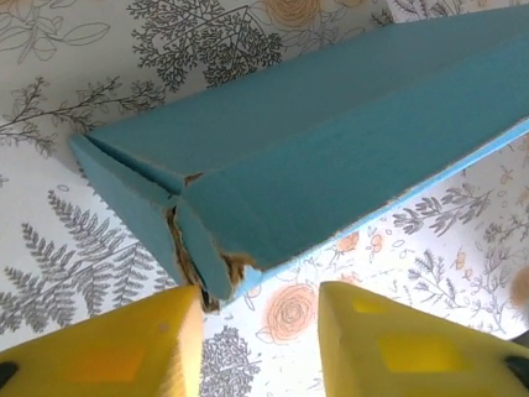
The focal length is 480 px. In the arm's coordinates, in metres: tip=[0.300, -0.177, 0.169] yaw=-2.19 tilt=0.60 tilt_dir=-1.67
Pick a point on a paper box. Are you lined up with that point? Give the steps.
Paper box: at (372, 119)
Going straight down, the gripper lands at: (217, 271)
Gap right in the image ≈ 0.055 m
Gap up in the image ≈ 0.029 m
Image right, in the arm's axes = (cos(yaw), sin(yaw)) = (cos(-2.19), sin(-2.19)) = (-0.580, -0.814)
Image up, in the arm's axes = (-sin(yaw), cos(yaw)) = (0.814, -0.580)
Move = gap right * image right + gap up * image up = 0.055 * (-0.580, -0.814) + 0.029 * (0.814, -0.580) = (-0.008, -0.062) m
Goal = tip + move = (0.300, -0.177) + (-0.008, -0.062) = (0.292, -0.239) m
Distance to move = sqrt((-0.008)^2 + (-0.062)^2) = 0.063 m
Lined up (within 0.02 m)? 0.063 >= 0.02, so no
